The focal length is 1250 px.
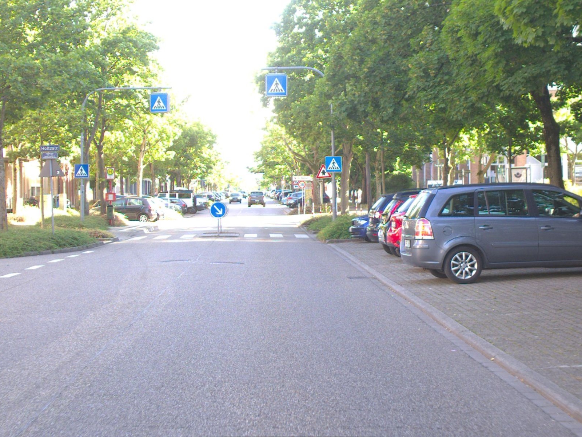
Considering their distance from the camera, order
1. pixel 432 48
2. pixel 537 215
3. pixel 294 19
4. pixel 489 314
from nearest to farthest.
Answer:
pixel 489 314
pixel 537 215
pixel 432 48
pixel 294 19

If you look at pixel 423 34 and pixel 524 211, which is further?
pixel 423 34

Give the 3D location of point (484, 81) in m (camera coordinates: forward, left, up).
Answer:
(26.95, -4.19, 2.93)

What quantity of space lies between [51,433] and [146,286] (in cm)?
1341

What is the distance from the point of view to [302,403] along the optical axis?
9320 mm

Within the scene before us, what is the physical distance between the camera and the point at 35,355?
12421 mm

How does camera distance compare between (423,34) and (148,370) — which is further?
(423,34)

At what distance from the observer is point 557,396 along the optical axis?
9643 mm

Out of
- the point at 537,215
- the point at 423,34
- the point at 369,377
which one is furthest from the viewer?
the point at 423,34

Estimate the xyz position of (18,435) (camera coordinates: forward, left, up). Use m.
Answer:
(8.03, 1.75, -1.39)

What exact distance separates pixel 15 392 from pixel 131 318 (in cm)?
588

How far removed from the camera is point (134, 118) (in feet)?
219

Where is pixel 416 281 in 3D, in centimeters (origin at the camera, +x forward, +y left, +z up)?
(2191, -221, -110)

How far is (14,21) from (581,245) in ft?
82.1

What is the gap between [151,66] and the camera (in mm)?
60871

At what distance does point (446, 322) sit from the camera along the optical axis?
15442 millimetres

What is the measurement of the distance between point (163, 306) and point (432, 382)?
760 centimetres

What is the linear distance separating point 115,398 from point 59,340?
170 inches

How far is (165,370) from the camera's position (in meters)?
11.1

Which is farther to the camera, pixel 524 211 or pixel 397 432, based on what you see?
pixel 524 211

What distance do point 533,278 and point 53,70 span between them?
19.9 metres

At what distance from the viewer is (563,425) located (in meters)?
8.76

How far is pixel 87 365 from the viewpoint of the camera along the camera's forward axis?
1130 centimetres
